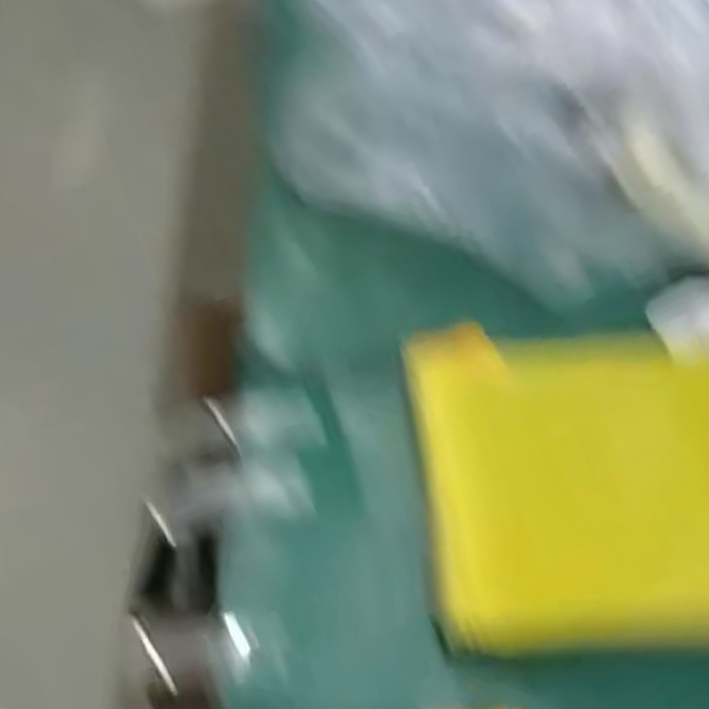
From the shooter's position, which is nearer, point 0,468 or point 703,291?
point 703,291

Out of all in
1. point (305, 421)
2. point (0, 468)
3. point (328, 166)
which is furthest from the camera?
point (0, 468)

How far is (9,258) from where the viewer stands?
2.033m

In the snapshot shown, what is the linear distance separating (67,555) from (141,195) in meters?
0.713

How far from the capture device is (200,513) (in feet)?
1.473

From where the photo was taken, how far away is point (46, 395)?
199.4 centimetres

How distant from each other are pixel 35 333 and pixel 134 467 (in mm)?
316

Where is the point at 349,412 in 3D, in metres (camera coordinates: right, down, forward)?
(-0.002, 0.026, 0.481)

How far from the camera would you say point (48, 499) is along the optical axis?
2010 millimetres

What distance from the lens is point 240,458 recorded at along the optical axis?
18.23 inches

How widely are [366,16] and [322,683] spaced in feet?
1.151

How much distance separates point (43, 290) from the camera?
2009 millimetres

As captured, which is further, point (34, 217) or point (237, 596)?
point (34, 217)

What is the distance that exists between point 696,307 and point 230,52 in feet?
5.425

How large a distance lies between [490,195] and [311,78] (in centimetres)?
13.0

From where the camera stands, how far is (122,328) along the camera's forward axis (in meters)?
2.033

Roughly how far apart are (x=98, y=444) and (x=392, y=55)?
1598 millimetres

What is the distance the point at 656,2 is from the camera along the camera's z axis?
537mm

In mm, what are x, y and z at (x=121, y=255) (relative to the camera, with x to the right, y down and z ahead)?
(-450, -191, 2062)

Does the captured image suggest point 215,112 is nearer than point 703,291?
No

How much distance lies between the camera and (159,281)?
2.044 meters

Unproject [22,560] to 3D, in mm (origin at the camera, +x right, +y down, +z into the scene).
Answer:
(-633, 391, 1998)

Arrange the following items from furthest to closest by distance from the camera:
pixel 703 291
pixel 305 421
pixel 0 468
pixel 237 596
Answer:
pixel 0 468 > pixel 703 291 > pixel 305 421 > pixel 237 596
